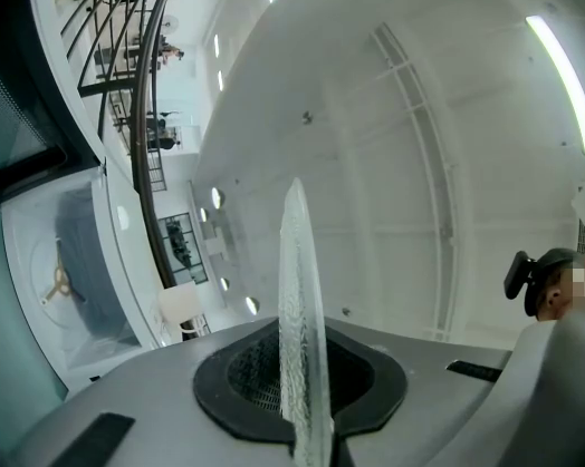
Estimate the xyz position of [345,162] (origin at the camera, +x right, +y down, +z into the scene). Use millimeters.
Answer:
(824, -1113, 2454)

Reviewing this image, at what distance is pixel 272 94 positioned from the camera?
8.113ft

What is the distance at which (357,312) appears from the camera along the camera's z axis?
2.847m

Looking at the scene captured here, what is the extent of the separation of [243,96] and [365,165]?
2495 millimetres

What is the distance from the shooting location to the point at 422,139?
1574mm

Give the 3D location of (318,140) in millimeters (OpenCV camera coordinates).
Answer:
(450, -1589, 2668)

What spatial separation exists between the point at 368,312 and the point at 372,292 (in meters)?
0.433

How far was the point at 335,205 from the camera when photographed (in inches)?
110.23

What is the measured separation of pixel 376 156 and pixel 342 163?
562 millimetres

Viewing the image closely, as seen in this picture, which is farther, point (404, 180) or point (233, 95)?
point (233, 95)

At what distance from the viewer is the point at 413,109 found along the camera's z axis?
1.512 meters

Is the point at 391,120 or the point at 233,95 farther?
the point at 233,95

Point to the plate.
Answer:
(299,329)

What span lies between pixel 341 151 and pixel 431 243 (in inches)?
73.46

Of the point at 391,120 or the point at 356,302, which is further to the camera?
the point at 356,302

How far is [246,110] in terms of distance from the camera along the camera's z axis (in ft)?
9.306

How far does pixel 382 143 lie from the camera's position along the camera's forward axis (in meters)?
1.967

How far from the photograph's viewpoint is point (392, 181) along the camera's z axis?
2.029 meters
